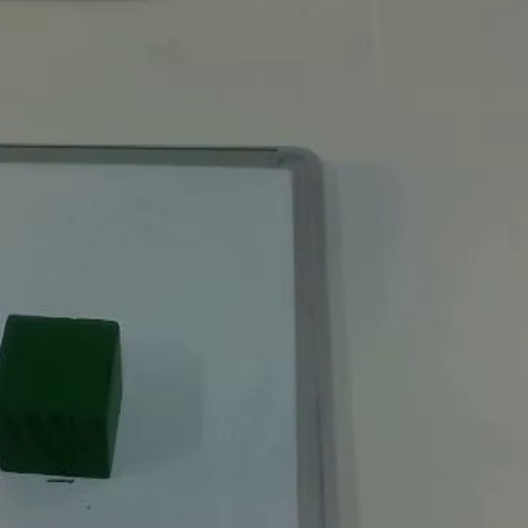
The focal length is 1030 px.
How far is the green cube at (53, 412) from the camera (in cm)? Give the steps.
Actual span ≈ 6.8 cm
Edge pixels: (50, 475), (58, 317)
Span in pixels = √((58 - 50)² + (475 - 317)²) = 158 px
Depth = focal length × actual span / span in pixels = 1030 × 6.8 / 158 = 44.3 cm
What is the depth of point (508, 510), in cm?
42.9
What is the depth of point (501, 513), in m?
0.428
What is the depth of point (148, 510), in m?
0.434
